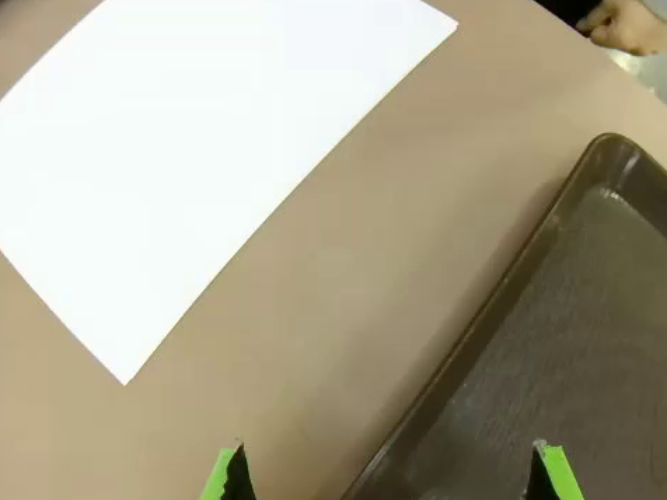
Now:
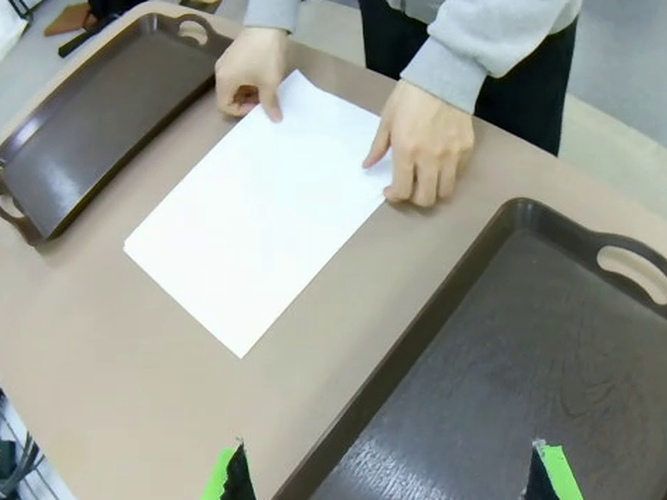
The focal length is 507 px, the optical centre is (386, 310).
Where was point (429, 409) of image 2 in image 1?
[465, 484]
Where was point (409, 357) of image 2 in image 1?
[437, 397]
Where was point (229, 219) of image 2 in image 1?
[108, 110]
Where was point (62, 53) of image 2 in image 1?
out of view
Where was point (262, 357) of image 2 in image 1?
[163, 379]
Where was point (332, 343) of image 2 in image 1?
[292, 359]
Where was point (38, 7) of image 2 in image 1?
out of view
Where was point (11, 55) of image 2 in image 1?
out of view
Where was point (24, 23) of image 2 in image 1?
out of view
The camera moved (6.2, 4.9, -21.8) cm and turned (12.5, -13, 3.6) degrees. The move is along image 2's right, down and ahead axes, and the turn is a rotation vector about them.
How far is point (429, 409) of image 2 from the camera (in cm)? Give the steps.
Match in image 1: (465, 484)
Lens distortion: too large to triangulate
Depth by eye ≈ 42.2 cm
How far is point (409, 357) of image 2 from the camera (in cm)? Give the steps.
Match in image 1: (437, 397)
Lens distortion: small
Corrected for the turn = (437, 397) rotated by (-12.5, 13, -3.6) degrees = (576, 518)
Shift in x = 576 − 409 = 167 px
Pixels from centre = 576 − 386 = 190 px
Depth = (focal length × move right − pixels from centre × move ahead) / shift = (507 × 6.2 − 190 × (-21.8)) / 167 = (3143.4 − (-4142)) / 167 = 7285.4 / 167 = 43.6 cm
